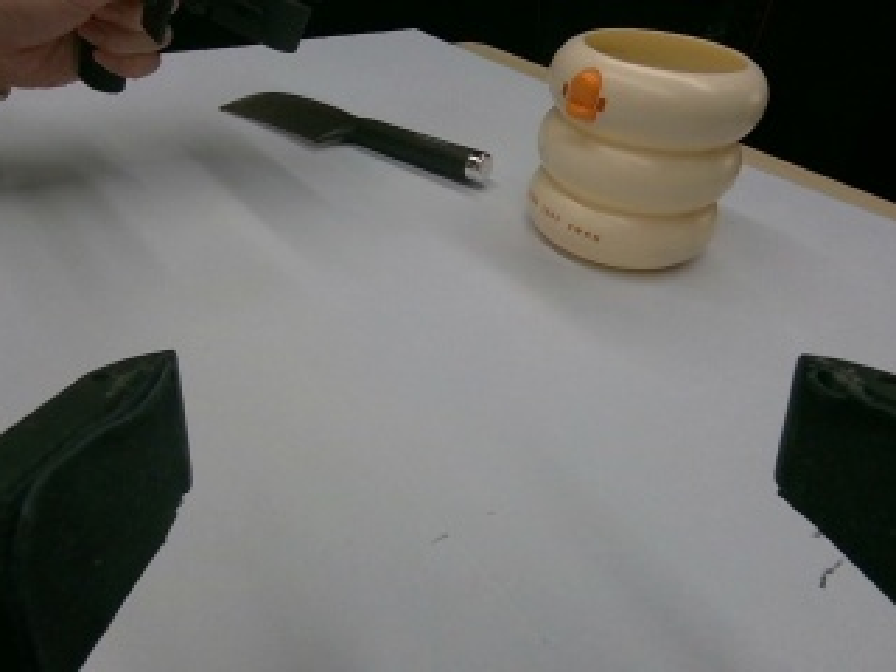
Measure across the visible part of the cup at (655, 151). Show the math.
True size ≈ 9.6 cm
Opposite edges: (542, 133), (741, 165)
Size in pixels = √((741 - 542)² + (165 - 133)²) = 202 px
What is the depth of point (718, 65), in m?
0.298
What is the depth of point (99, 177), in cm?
36.2
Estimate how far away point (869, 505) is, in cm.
7.6
